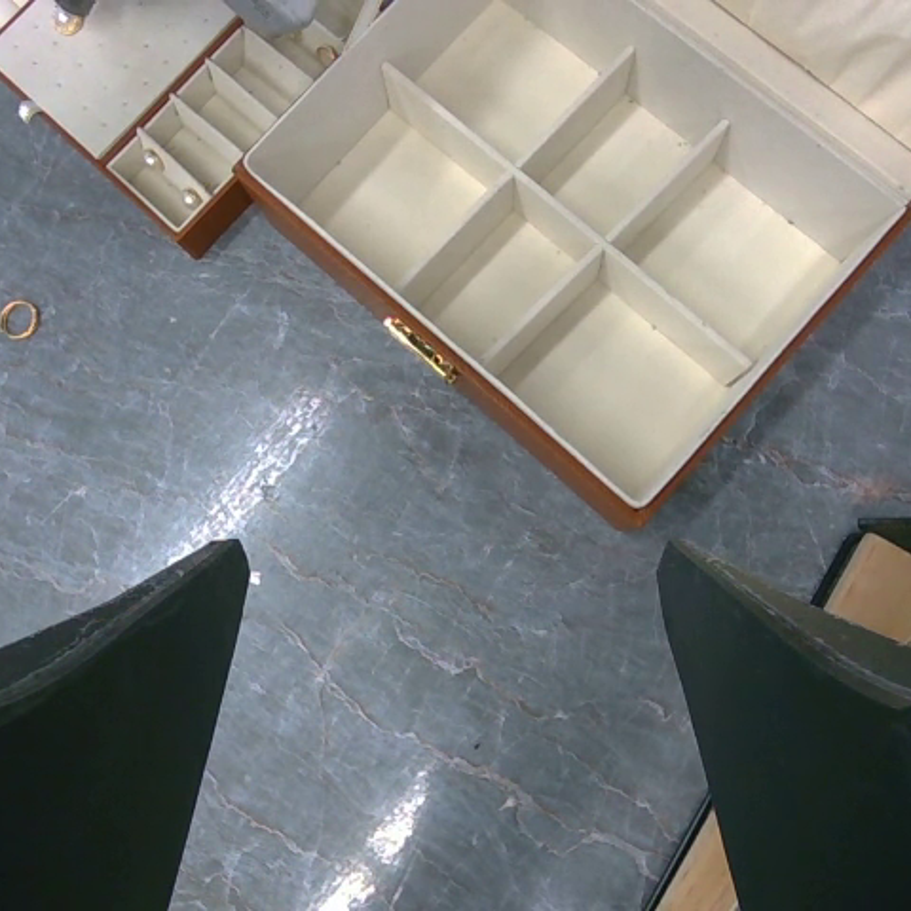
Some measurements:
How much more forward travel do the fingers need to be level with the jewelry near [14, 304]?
226mm

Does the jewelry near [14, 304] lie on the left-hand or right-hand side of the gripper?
Left

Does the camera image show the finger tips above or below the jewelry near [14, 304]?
Below

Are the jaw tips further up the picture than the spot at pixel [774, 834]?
Yes

